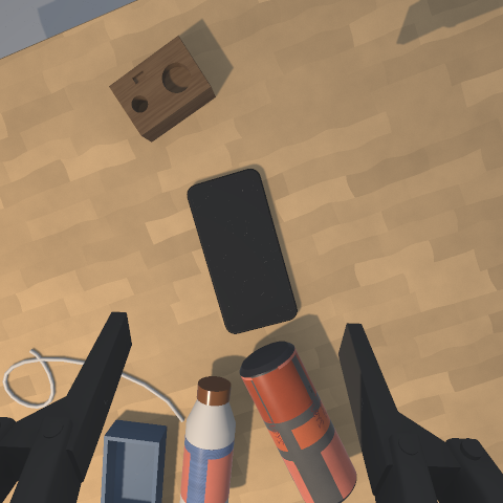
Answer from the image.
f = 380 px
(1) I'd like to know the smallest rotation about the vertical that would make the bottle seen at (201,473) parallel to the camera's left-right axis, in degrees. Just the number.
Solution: 85
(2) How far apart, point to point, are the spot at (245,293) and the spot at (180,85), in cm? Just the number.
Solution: 19
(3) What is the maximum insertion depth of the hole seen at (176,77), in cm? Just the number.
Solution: 1
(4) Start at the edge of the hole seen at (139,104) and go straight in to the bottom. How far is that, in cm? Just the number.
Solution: 2
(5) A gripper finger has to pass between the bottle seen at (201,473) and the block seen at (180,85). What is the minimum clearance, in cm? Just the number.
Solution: 22
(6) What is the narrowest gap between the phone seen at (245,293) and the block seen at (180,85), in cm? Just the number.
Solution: 5
